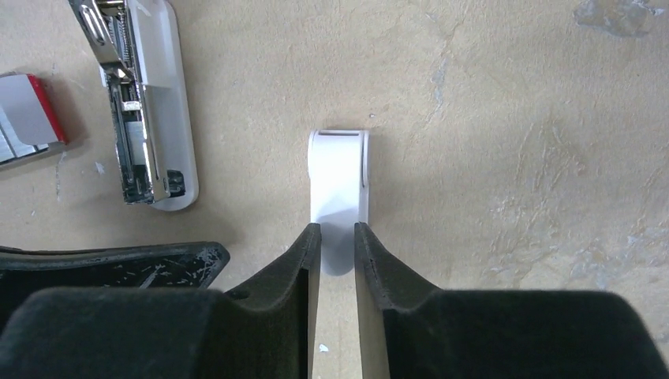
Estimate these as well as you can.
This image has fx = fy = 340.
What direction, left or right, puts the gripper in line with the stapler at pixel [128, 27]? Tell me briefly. To center on the stapler at pixel [128, 27], the arm must translate left.
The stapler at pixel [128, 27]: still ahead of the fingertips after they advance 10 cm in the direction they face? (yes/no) No.
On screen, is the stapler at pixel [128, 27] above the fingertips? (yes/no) Yes.
